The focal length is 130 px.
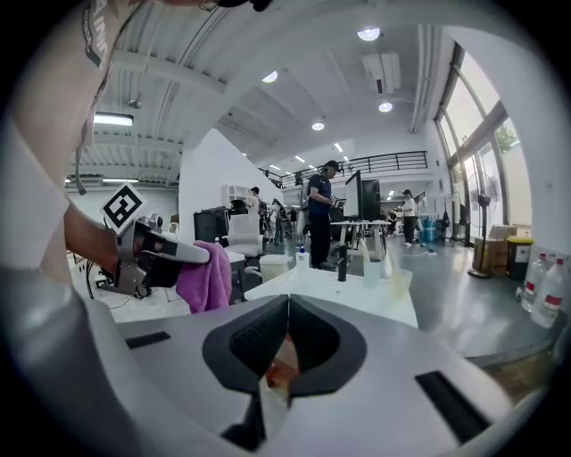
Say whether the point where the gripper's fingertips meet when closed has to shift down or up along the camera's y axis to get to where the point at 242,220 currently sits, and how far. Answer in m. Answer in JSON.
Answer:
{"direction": "up", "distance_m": 0.191}

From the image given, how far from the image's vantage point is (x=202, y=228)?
2254 millimetres

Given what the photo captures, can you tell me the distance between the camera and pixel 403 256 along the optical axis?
233.5 cm

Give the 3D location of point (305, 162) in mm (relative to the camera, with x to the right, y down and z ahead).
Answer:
(991, -4057, 7604)

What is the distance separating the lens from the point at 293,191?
750.5cm

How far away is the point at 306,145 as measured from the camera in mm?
6585

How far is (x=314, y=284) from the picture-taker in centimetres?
60.8

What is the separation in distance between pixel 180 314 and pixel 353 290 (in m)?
1.968

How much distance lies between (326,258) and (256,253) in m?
1.054

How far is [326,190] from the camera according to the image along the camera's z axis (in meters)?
1.820

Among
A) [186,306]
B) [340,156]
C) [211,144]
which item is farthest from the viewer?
[340,156]

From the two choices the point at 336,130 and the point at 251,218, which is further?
the point at 336,130

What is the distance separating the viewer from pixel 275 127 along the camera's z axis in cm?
616.4

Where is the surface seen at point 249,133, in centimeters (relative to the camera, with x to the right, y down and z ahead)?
(-223.9, -545.1, 648.4)

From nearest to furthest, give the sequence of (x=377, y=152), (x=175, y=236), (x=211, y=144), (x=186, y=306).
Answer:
1. (x=186, y=306)
2. (x=175, y=236)
3. (x=211, y=144)
4. (x=377, y=152)

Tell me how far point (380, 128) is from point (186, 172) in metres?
7.304

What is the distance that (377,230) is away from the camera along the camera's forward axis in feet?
3.864

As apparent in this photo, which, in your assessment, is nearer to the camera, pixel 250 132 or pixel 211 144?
pixel 211 144

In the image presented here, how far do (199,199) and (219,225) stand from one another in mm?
1335

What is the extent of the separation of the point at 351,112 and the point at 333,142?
1.689 meters

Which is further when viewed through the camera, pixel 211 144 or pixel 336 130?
pixel 336 130

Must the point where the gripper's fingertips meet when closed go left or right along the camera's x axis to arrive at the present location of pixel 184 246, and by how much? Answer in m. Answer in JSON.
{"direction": "left", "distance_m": 0.151}

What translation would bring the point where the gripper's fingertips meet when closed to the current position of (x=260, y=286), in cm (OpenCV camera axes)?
(-12.8, 20.7, 48.6)

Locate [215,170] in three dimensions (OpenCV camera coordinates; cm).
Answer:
(-207.9, -169.8, 334.8)

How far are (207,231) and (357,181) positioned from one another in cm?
242.5

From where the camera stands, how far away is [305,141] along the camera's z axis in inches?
255.27

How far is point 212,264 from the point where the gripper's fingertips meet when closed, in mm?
162
